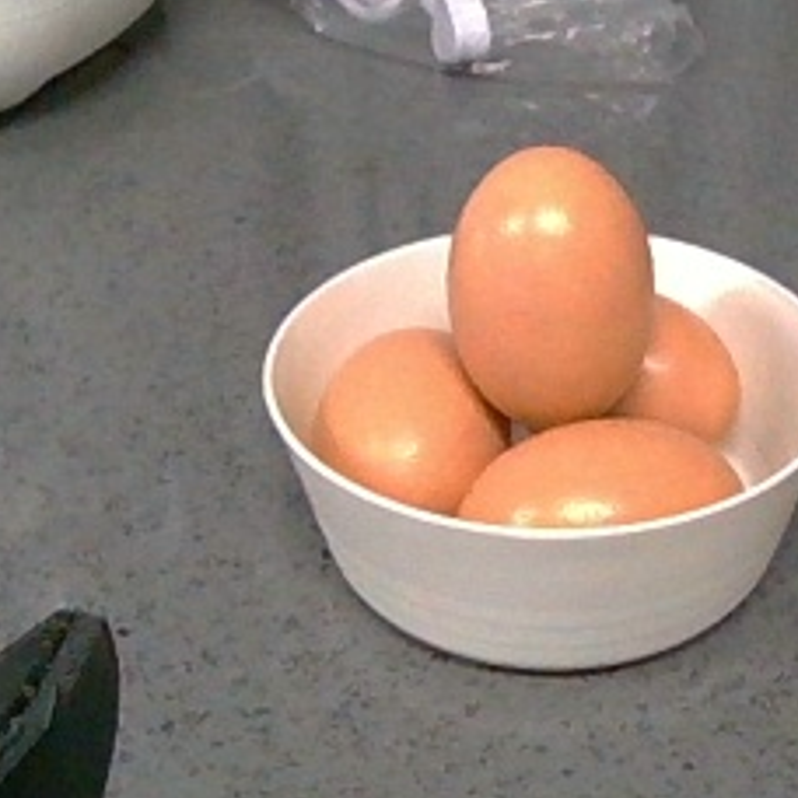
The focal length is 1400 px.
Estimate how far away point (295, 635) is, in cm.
28.5
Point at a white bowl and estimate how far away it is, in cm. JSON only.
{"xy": [537, 600], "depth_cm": 25.2}
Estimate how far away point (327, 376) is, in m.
0.30
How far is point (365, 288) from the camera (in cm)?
31.8
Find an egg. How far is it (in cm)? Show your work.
Position in the image: (547, 243)
Opposite edges: (449, 288), (652, 288)
Span in the image = 652 - 449 = 203 px
Actual span: about 4.0 cm
Depth = focal length * actual span / span in the image = 1400 * 4.0 / 203 = 27.6 cm
